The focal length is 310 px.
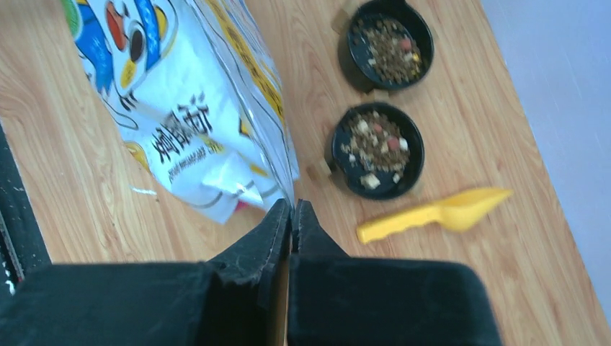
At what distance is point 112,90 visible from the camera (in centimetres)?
22.3

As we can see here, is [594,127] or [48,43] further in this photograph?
[594,127]

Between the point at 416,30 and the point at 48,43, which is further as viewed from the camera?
the point at 416,30

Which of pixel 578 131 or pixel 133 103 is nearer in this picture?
pixel 133 103

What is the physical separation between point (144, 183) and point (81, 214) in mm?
74

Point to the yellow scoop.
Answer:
(432, 215)

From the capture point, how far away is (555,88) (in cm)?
46.4

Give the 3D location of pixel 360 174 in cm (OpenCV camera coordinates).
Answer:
(7.7, 0.4, 40.8)

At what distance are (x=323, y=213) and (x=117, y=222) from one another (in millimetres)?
250

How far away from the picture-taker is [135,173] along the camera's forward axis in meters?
0.367

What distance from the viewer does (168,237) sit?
36.8 cm

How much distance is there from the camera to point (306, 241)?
9.2 cm

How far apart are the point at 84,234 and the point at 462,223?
46.4cm

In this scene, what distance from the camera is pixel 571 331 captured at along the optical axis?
49.2 cm

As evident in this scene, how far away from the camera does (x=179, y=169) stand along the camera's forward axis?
0.220m

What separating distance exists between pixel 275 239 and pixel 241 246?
0.011 meters

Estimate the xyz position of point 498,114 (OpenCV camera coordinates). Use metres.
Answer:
(0.324, -0.093, 0.505)

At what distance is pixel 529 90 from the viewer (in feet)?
1.635
